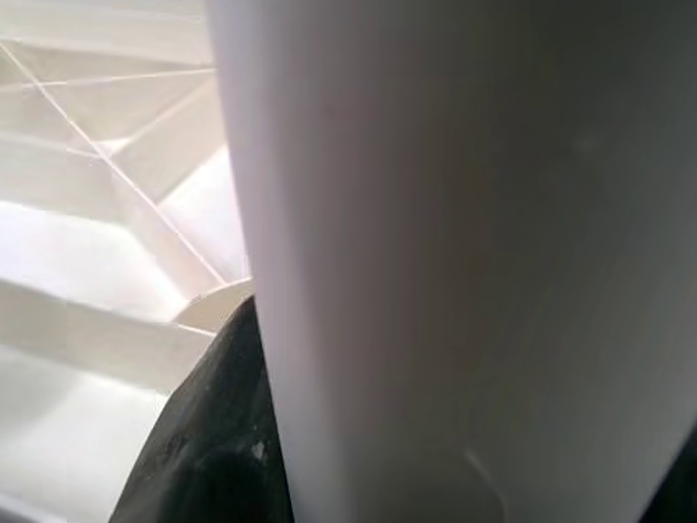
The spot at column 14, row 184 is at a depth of 0.226 m.
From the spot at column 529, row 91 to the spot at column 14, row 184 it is 0.235 m.
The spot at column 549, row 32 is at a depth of 0.040 m.
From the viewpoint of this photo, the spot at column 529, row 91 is 0.042 m away.
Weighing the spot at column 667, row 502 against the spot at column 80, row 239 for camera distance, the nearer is the spot at column 667, row 502.
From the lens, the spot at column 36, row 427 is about 0.142 m away.
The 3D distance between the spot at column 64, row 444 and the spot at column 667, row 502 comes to 0.127 m.
